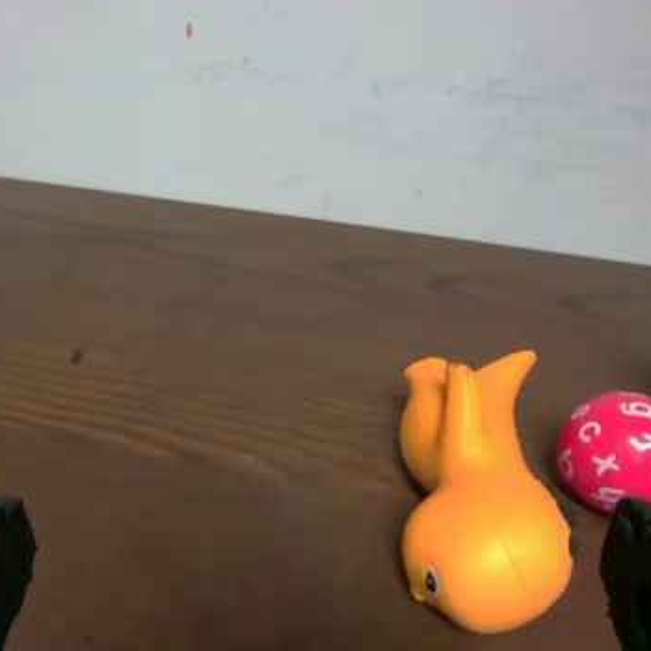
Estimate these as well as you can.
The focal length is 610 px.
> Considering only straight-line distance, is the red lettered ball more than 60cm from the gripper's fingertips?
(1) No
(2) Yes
(1)
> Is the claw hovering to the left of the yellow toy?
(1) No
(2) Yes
(2)
